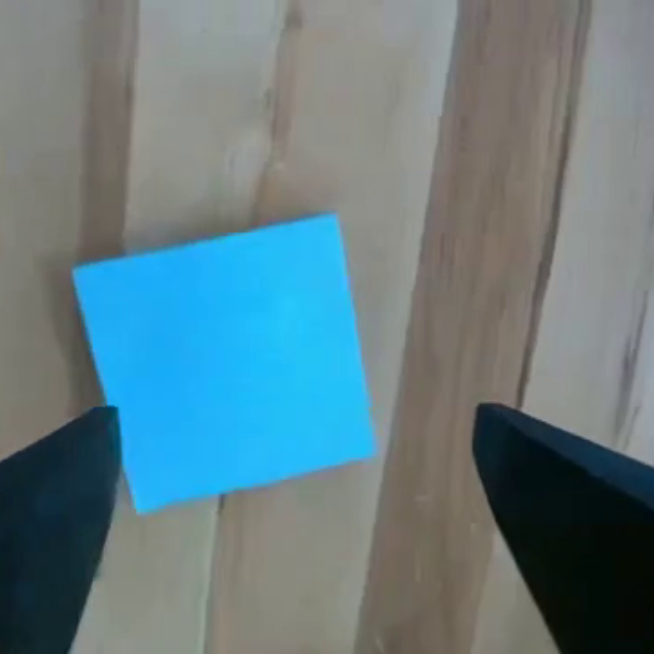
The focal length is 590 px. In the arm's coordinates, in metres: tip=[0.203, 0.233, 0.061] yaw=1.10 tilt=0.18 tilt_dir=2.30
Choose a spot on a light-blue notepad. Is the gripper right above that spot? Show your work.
Light-blue notepad: at (220, 317)
Going straight down, the gripper lands at: (271, 351)
Offset right in the image ~ -0.014 m
Offset up in the image ~ 0.011 m
Image right, in the arm's axes = (cos(yaw), sin(yaw)) = (cos(1.10), sin(1.10)) = (0.454, 0.891)
Image up, in the arm's axes = (-sin(yaw), cos(yaw)) = (-0.891, 0.454)
Move = offset right * image right + offset up * image up = -0.014 * (0.454, 0.891) + 0.011 * (-0.891, 0.454) = (-0.016, -0.007) m
New position = tip + move = (0.203, 0.233) + (-0.016, -0.007) = (0.187, 0.226) m
Length of the move = sqrt((-0.016)**2 + (-0.007)**2) = 0.017 m
Lined up (within 0.02 m)? 0.017 < 0.02, so yes
